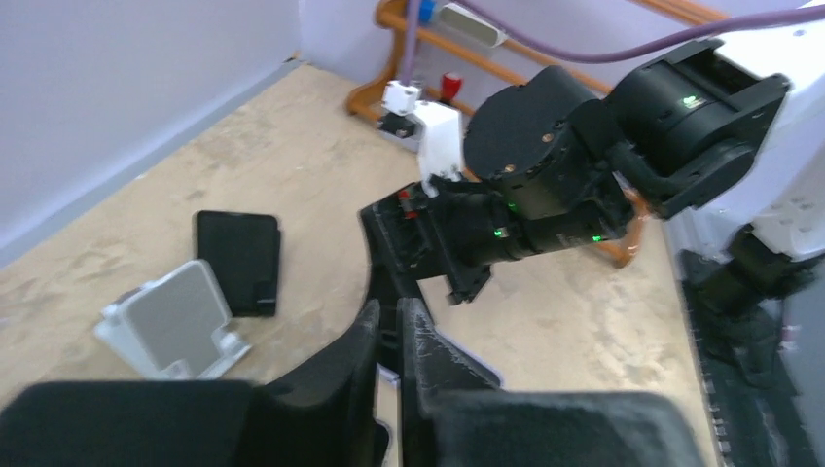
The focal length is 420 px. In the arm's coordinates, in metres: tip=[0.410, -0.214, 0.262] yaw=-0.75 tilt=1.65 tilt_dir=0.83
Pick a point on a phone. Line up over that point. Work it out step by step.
Phone: pixel (235, 235)
Spot straight below the gripper: below the picture
Gap right in the picture ≈ -0.119 m
Gap up in the picture ≈ 0.172 m
Picture right, in the arm's axes = (cos(yaw), sin(yaw)) = (cos(-0.75), sin(-0.75)) = (0.732, -0.682)
Picture up, in the arm's axes = (-sin(yaw), cos(yaw)) = (0.682, 0.732)
Move = gap right · picture right + gap up · picture up = -0.119 · (0.732, -0.682) + 0.172 · (0.682, 0.732) = (0.030, 0.207) m
Target = tip + move = (0.410, -0.214) + (0.030, 0.207) = (0.440, -0.007) m
Distance to move = √(0.030² + 0.207²) = 0.209 m
Lined up before moving (within 0.02 m)? 0.209 ≥ 0.02, so no
